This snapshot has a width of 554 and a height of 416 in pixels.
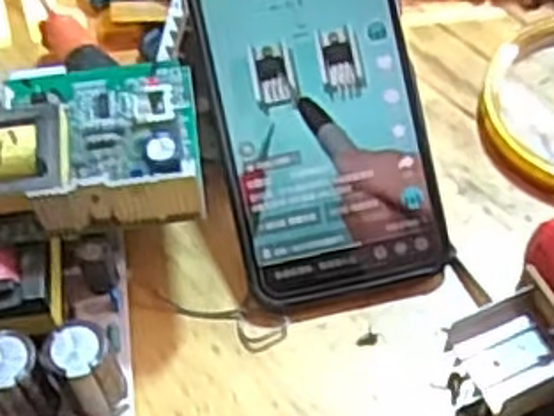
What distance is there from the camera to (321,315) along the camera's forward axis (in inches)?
14.98

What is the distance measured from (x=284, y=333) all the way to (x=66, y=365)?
0.285 ft

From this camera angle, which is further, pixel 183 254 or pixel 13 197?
pixel 183 254

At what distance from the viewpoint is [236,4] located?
0.379 m

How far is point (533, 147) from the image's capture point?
1.363 feet

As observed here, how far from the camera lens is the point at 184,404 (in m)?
0.364

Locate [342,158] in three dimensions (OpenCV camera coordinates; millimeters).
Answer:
(25, -18, 379)

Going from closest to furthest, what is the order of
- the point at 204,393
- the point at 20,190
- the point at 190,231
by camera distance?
the point at 20,190 → the point at 204,393 → the point at 190,231

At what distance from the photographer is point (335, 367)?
1.214 feet

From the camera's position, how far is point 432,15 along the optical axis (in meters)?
0.463

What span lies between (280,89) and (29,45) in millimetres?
147

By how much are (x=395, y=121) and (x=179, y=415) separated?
135 millimetres

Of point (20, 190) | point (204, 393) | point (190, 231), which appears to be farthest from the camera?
point (190, 231)

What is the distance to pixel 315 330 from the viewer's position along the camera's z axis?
1.242 feet

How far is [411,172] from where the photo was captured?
0.380 meters

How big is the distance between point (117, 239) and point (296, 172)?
0.253 feet

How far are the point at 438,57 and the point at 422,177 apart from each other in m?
0.089

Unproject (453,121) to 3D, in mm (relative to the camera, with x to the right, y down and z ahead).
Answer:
(75, -36, 428)

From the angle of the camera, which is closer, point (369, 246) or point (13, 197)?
point (13, 197)

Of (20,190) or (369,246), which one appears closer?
(20,190)

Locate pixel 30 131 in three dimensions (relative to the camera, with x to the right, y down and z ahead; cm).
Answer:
(-8.2, -2.5, 34.0)

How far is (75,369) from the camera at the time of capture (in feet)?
1.078

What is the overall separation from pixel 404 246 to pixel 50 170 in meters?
0.133
